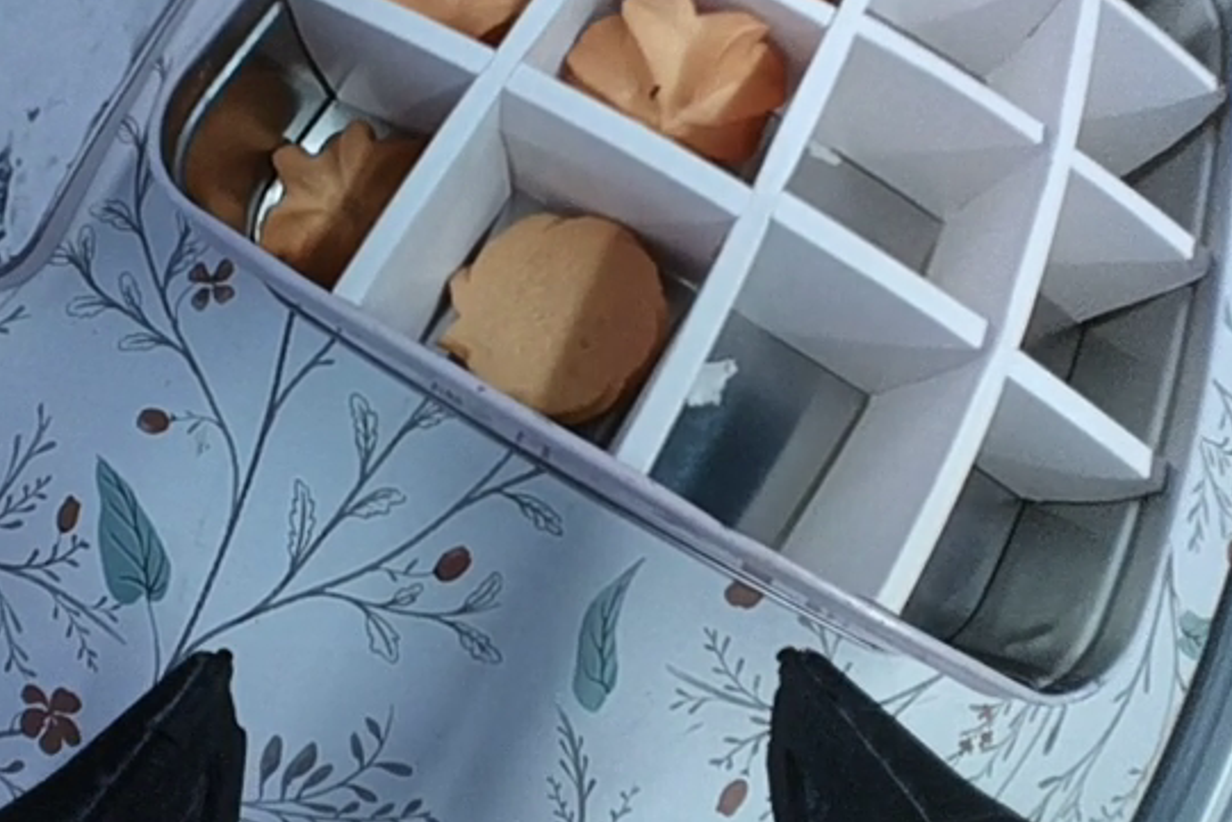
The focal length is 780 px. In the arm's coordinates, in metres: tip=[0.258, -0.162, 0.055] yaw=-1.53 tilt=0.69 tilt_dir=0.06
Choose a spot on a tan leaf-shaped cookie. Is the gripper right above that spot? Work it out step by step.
Tan leaf-shaped cookie: at (340, 190)
Going straight down, the gripper lands at: (511, 631)
Gap right in the image ≈ -0.033 m
Gap up in the image ≈ 0.086 m
Image right, in the arm's axes = (cos(yaw), sin(yaw)) = (cos(-1.53), sin(-1.53)) = (0.041, -0.999)
Image up, in the arm's axes = (-sin(yaw), cos(yaw)) = (0.999, 0.041)
Move = gap right · image right + gap up · image up = -0.033 · (0.041, -0.999) + 0.086 · (0.999, 0.041) = (0.085, 0.036) m
New position = tip + move = (0.258, -0.162) + (0.085, 0.036) = (0.343, -0.126) m
Length of the move = √(0.085² + 0.036²) = 0.092 m
Lined up (within 0.02 m)? 0.092 ≥ 0.02, so no
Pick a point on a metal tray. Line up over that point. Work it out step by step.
Metal tray: at (916, 406)
Going straight down, the gripper lands at: (511, 631)
Gap right in the image ≈ 0.072 m
Gap up in the image ≈ 0.040 m
Image right, in the arm's axes = (cos(yaw), sin(yaw)) = (cos(-1.53), sin(-1.53)) = (0.041, -0.999)
Image up, in the arm's axes = (-sin(yaw), cos(yaw)) = (0.999, 0.041)
Move = gap right · image right + gap up · image up = 0.072 · (0.041, -0.999) + 0.040 · (0.999, 0.041) = (0.043, -0.070) m
New position = tip + move = (0.258, -0.162) + (0.043, -0.070) = (0.301, -0.232) m
Length of the move = √(0.043² + (-0.070)²) = 0.082 m
Already lined up (within 0.02 m)? 0.082 ≥ 0.02, so no
